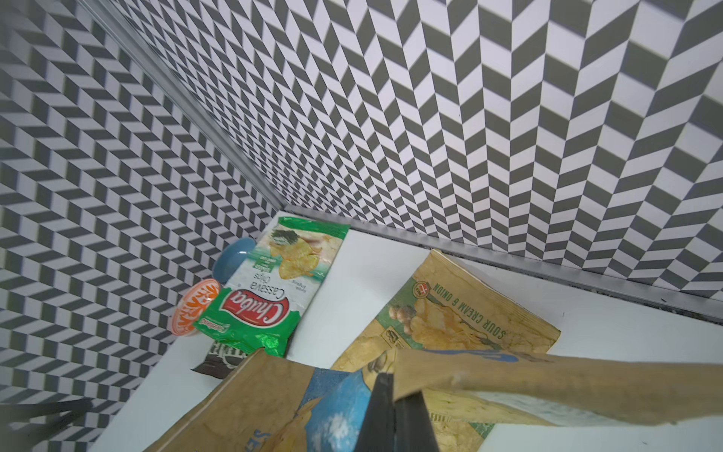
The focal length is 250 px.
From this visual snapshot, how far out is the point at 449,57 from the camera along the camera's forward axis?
218 millimetres

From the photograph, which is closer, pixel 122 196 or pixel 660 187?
pixel 660 187

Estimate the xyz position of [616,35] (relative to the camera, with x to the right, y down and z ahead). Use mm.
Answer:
(150, -118, 158)

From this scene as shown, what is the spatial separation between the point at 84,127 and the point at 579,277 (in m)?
0.81

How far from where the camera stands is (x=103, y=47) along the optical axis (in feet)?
1.41

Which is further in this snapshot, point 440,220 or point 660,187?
point 440,220

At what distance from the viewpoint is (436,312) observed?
1.242 ft

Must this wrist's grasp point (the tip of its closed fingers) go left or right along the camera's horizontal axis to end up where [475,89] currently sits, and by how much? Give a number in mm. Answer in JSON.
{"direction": "right", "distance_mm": 88}

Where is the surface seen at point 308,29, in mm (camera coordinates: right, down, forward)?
(-73, -202, 264)

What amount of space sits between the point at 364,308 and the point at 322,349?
0.09 meters

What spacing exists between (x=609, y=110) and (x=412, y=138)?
178 mm

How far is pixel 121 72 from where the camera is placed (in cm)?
45.0

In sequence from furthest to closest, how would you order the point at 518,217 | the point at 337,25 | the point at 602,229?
1. the point at 518,217
2. the point at 602,229
3. the point at 337,25

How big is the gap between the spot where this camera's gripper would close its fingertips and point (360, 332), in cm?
33.7

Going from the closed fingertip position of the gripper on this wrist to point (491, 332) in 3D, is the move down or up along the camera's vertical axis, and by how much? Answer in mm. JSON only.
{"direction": "down", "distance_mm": 69}

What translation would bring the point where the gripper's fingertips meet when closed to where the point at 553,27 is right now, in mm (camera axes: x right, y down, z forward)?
(118, -183, 76)

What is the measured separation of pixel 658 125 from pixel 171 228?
765 mm

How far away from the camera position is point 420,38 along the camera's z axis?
0.22m

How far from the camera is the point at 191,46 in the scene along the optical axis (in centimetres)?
39.2

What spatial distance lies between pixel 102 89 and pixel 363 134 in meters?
0.48

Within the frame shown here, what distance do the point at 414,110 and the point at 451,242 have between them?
0.766ft

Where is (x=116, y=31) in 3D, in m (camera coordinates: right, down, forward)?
(-0.438, -0.318, 0.421)

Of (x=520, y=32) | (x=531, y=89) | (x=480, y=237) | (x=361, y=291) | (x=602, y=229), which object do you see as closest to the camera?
(x=520, y=32)

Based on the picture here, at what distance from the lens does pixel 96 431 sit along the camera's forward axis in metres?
0.51

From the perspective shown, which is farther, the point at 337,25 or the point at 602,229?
the point at 602,229

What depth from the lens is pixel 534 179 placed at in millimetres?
267

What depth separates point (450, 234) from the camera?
1.413ft
